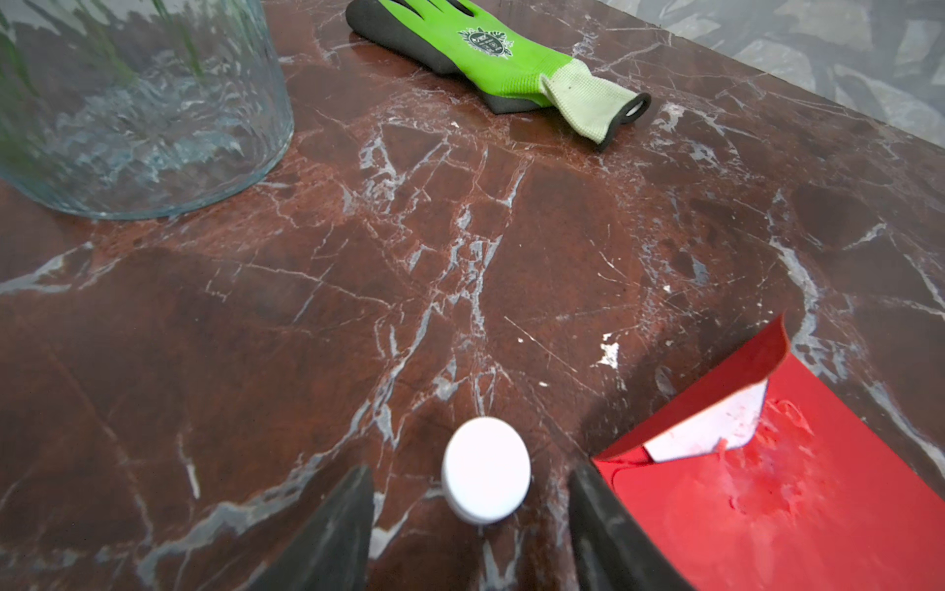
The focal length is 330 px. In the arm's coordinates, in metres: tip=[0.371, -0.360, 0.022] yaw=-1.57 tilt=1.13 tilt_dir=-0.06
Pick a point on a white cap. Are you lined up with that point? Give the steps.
White cap: at (487, 476)
Going straight down, the gripper lands at: (470, 481)
Error right in the image ≈ 0.003 m
Error up in the image ≈ 0.000 m
Image right, in the arm's axes = (cos(yaw), sin(yaw)) = (cos(-1.57), sin(-1.57)) = (0.001, -1.000)
Image up, in the arm's axes = (-sin(yaw), cos(yaw)) = (1.000, 0.001)
Move = error right * image right + error up * image up = 0.003 * (0.001, -1.000) + 0.000 * (1.000, 0.001) = (0.000, -0.003) m
Target = tip + move = (0.371, -0.360) + (0.000, -0.003) = (0.371, -0.363) m
Length of the move = sqrt(0.000^2 + (-0.003)^2) = 0.003 m
Lined up (within 0.02 m)? 0.003 < 0.02, so yes
